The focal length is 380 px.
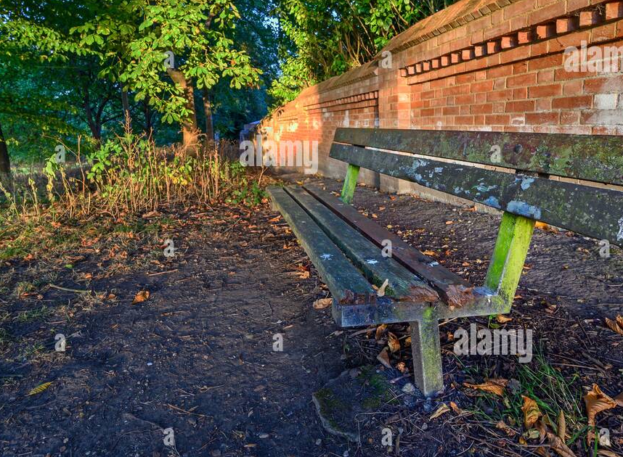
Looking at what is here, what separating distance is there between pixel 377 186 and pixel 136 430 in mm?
4822

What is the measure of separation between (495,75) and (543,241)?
153cm

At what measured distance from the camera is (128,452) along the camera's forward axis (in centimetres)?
147

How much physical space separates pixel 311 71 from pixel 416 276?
8.75 metres

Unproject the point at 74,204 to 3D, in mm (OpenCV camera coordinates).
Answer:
(-3076, -327, 4652)

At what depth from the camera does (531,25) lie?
9.48 feet

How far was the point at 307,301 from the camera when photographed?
264cm

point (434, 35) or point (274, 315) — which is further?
point (434, 35)

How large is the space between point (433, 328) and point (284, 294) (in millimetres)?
1309

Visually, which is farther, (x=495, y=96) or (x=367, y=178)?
(x=367, y=178)

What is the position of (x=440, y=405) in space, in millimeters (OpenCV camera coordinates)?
(499, 689, 1648)

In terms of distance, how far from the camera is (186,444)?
151 centimetres

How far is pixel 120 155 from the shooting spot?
5.30 metres

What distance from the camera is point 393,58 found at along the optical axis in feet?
15.9

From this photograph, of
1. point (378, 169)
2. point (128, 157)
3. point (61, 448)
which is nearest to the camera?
point (61, 448)

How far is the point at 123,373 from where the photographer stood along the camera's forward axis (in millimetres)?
1917

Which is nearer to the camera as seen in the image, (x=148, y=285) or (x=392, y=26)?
(x=148, y=285)

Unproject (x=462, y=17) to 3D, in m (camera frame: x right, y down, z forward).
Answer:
(1.38, -1.97, 3.45)

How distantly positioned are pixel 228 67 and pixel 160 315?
13.7 feet

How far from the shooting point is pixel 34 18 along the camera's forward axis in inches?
217

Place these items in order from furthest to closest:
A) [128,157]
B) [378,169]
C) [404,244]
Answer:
1. [128,157]
2. [378,169]
3. [404,244]

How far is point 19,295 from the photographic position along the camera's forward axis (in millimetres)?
2684

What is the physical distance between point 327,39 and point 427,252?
6.49 meters
